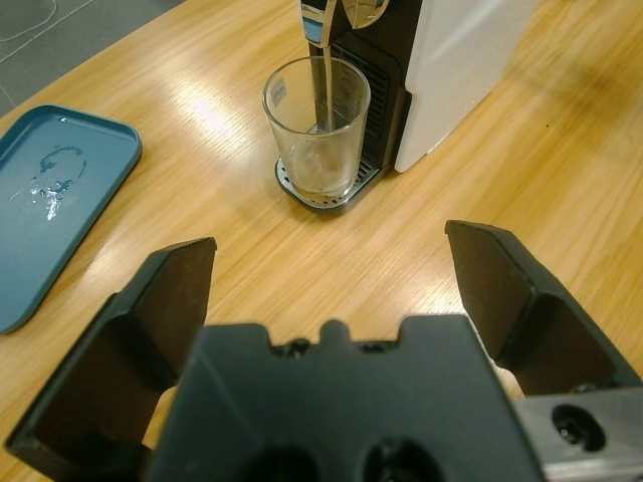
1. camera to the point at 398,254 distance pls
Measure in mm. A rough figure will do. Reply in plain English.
Along the camera's viewing axis, the point at 398,254 is 275 mm out.
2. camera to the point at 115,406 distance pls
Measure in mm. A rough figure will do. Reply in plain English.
Along the camera's viewing axis, the point at 115,406 is 68 mm out.
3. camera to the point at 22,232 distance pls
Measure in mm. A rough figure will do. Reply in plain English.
Along the camera's viewing axis, the point at 22,232 is 289 mm out.
